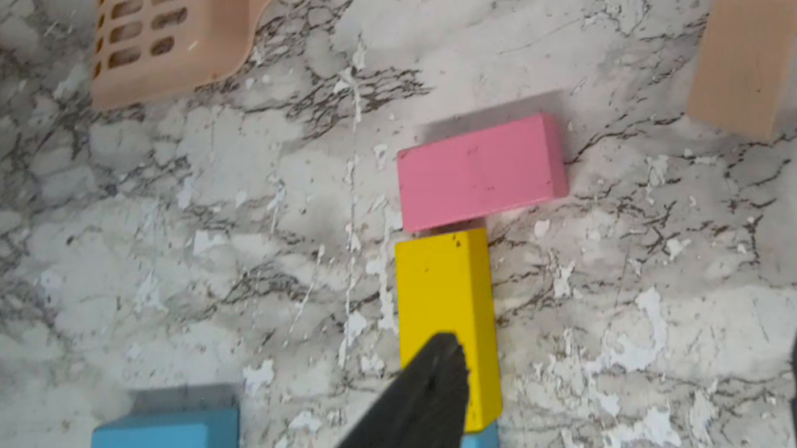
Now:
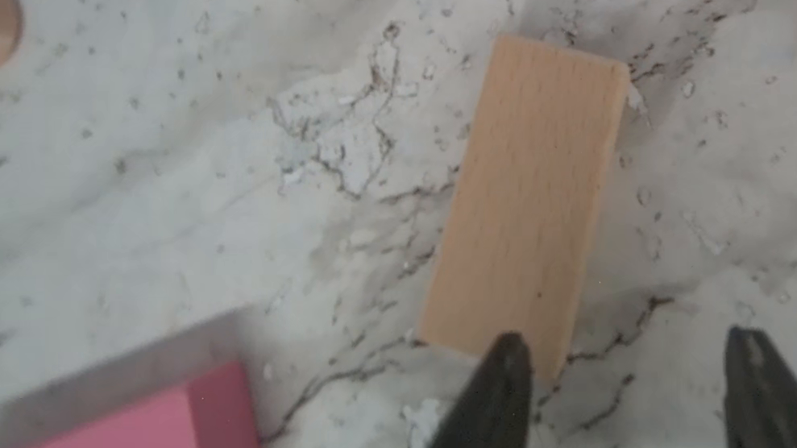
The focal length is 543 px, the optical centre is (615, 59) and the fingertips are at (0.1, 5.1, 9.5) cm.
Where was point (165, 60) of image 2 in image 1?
out of view
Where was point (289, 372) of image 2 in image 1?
[582, 128]
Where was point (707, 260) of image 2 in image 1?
out of view
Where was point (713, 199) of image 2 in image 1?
out of view
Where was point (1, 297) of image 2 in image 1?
[429, 68]
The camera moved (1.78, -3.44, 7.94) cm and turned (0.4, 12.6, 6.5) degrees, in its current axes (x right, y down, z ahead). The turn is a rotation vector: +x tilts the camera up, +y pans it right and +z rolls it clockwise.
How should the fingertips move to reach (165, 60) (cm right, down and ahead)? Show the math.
Match in image 1: out of view, so can't triangulate
Depth ≈ 13.3 cm
Right of the camera = (x − centre x) × depth ÷ focal length = (165 − 615) × 13.3 ÷ 543 = -11.0 cm
Down from the camera = (y − centre y) × depth ÷ focal length = (60 − 59) × 13.3 ÷ 543 = 0.0 cm
Offset = (right, down, depth) − fingertips = (-11.0, 0.0, 13.3) − (0.1, 5.1, 9.5) = (-11.1, -5.1, 3.8) cm
Between the fingers? no
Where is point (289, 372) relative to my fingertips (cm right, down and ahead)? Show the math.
Match in image 1: (582, 128)
Lens distortion: small
With the camera's turn undone = (582, 128) rotated by (-0.4, -12.6, -6.5) degrees = (467, 145)
Shift in y = 145 − 372 = -227 px
Pixels from centre = 145 − 59 = 86 px
Depth = (focal length × move down − pixels from centre × move ahead) ÷ shift = (543 × (-3.44) − 86 × 7.94) ÷ (-227) = (-1867.92 − 682.84) ÷ (-227) = -2550.76 ÷ (-227) = 11.2 cm
Right of the camera ≈ -6.8 cm
Down from the camera ≈ 6.1 cm
Offset = (right, down, depth) − fingertips = (-6.8, 6.1, 11.2) − (0.1, 5.1, 9.5) = (-6.9, 1.0, 1.7) cm
Between the fingers? no
